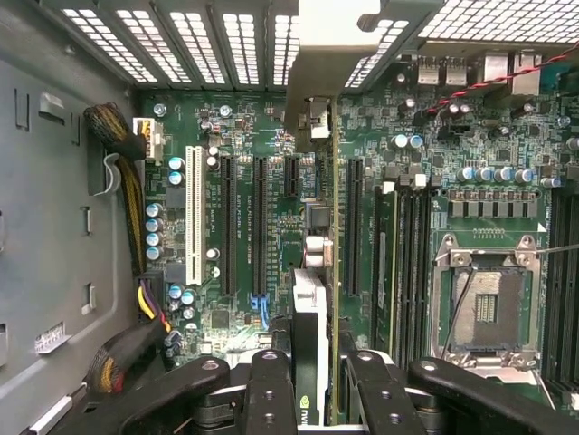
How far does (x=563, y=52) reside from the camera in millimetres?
211

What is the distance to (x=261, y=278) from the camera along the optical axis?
0.23 metres

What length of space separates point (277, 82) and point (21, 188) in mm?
143

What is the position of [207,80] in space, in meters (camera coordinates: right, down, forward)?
(-0.048, -0.084, 0.211)

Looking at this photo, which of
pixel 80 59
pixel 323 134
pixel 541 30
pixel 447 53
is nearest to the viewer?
pixel 323 134

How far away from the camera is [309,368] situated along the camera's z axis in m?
0.12

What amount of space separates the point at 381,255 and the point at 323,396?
0.12 meters

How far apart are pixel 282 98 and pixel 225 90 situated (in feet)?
0.12

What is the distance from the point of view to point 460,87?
22.4cm

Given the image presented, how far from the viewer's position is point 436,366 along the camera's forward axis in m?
0.10

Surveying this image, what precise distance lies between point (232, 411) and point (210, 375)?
1.2 cm

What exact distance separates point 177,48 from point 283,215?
114mm

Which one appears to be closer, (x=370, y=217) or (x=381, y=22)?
(x=381, y=22)

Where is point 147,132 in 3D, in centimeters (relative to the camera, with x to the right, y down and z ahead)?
(-8.1, -5.1, 20.3)

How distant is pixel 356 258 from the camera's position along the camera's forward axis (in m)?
0.24

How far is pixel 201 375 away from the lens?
0.312 ft

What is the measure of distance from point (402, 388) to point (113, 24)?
0.546ft

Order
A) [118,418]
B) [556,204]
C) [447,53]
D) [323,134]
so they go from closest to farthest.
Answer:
[118,418] → [323,134] → [447,53] → [556,204]

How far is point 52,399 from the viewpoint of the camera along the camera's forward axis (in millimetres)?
145

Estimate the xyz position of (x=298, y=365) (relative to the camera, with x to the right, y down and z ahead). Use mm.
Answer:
(4, 49, 122)

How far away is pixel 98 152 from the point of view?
17.9 cm

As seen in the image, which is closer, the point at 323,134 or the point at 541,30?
the point at 323,134
